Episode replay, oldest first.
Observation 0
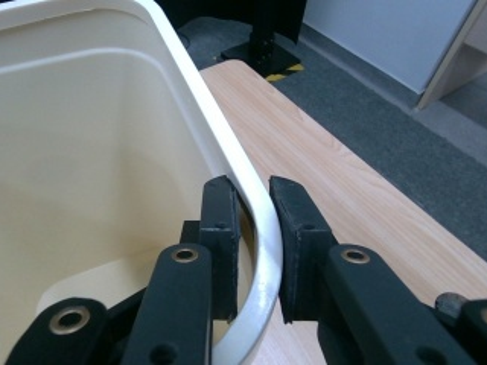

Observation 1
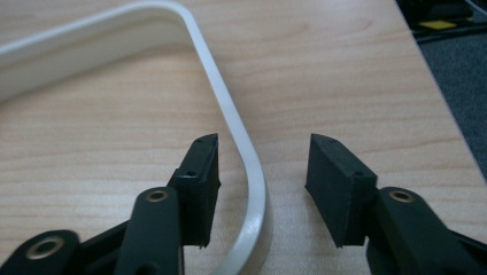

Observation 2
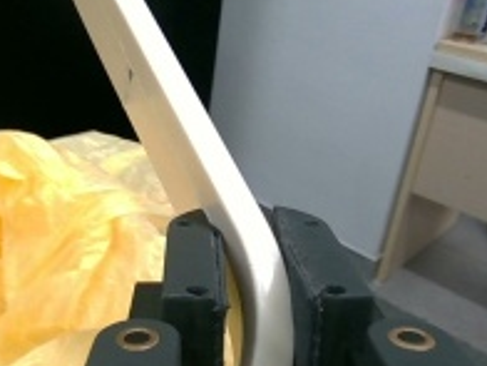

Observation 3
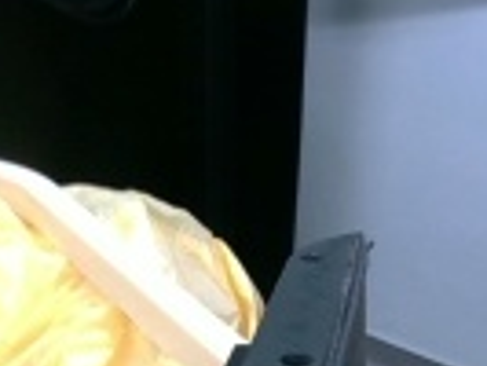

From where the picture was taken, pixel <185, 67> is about 62.4 in away.
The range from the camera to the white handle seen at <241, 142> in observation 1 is 3.9 in.
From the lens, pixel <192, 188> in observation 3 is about 64.7 in away.
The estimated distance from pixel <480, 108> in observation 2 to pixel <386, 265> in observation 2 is 21.2 in.
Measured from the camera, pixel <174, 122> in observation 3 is 65.0 in away.
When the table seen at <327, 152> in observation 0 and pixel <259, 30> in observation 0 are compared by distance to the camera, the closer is the table seen at <327, 152> in observation 0.
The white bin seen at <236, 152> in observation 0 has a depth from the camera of 4.0 in.
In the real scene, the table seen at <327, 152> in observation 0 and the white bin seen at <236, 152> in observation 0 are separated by 17.4 in, point to point.
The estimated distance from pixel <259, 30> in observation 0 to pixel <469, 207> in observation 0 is 44.3 in.
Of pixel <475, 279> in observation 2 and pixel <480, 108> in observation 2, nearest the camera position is pixel <480, 108> in observation 2.
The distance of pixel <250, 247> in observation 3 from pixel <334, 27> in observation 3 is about 19.8 in.
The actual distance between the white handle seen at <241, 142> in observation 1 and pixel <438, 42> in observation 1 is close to 46.7 in.
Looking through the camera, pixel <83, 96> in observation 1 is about 6.6 in away.
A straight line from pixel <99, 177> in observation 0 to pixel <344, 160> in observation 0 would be 14.8 in long.
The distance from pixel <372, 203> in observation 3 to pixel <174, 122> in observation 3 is 17.9 in.
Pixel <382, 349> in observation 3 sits 70.9 in from the camera.
